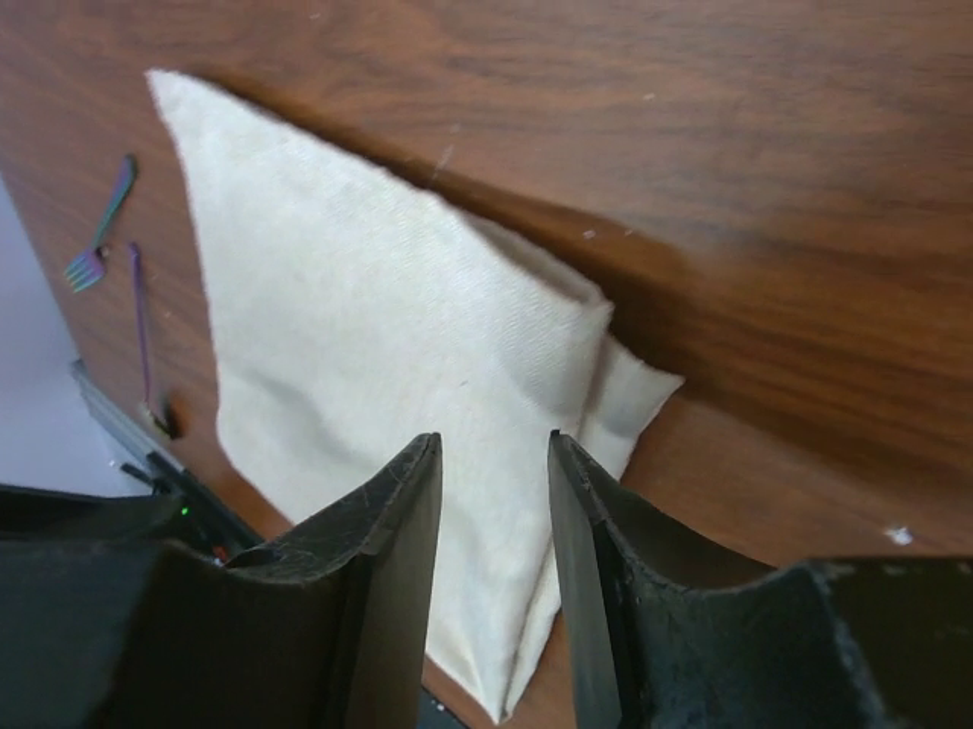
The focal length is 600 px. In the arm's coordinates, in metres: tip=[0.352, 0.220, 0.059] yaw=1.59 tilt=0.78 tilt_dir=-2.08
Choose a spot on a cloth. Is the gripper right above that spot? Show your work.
Cloth: at (380, 315)
Where the gripper would land: (570, 392)
Error right in the picture ≈ -0.095 m
Error up in the picture ≈ -0.006 m (measured parallel to the ground, though from here the point appears above the landing spot)
Picture right, in the arm's axes = (cos(yaw), sin(yaw)) = (cos(1.59), sin(1.59)) = (-0.019, 1.000)
Picture up, in the arm's axes = (-sin(yaw), cos(yaw)) = (-1.000, -0.019)
Move = error right * picture right + error up * picture up = -0.095 * (-0.019, 1.000) + (-0.006) * (-1.000, -0.019) = (0.008, -0.095) m
New position = tip + move = (0.352, 0.220) + (0.008, -0.095) = (0.360, 0.125) m
Length of the move = sqrt(0.008^2 + (-0.095)^2) = 0.095 m
Lined up (within 0.02 m)? 0.095 >= 0.02, so no
